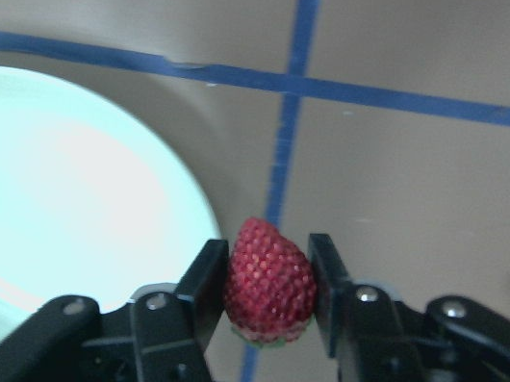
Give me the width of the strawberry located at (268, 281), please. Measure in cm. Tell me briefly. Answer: Width-wise, the strawberry located at (268, 281) comes in at 2.7 centimeters.
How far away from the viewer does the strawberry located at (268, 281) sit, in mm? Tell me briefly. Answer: Along the camera's viewing axis, the strawberry located at (268, 281) is 131 millimeters out.
